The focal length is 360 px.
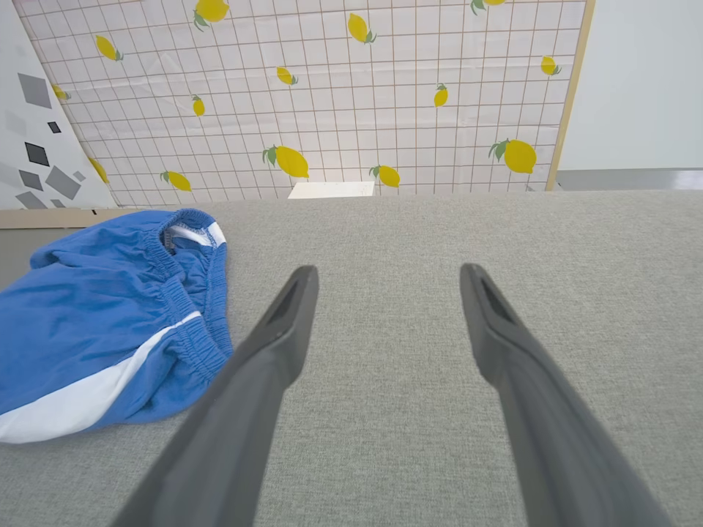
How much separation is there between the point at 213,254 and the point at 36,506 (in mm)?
211

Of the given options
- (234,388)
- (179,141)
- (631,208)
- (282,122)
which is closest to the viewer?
(234,388)

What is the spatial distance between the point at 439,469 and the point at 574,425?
157 millimetres

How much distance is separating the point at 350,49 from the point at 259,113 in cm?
27.2

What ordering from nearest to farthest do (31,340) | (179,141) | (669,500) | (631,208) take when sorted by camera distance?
(669,500)
(31,340)
(631,208)
(179,141)

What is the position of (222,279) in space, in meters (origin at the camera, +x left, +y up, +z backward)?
(0.115, -0.014, -0.325)

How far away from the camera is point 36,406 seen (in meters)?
0.219

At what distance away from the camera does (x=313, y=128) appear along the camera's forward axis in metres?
0.892

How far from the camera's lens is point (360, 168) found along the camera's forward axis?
0.947m

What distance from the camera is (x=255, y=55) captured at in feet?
2.625

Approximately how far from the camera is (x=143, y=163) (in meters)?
1.020

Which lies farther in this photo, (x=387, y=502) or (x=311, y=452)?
(x=311, y=452)

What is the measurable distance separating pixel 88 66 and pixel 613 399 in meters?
1.177

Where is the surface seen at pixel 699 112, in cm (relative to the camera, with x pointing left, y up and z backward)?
(-96.6, 41.9, -87.9)

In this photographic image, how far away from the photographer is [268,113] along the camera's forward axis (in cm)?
88.5

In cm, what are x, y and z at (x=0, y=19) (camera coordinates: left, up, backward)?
(82.7, 57.2, -80.7)

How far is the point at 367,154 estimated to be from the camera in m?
0.920

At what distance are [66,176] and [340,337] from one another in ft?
4.006

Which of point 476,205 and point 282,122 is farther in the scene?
point 282,122

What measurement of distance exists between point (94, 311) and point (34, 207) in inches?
50.54

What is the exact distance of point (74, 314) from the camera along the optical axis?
0.256m

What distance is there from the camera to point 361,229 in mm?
379
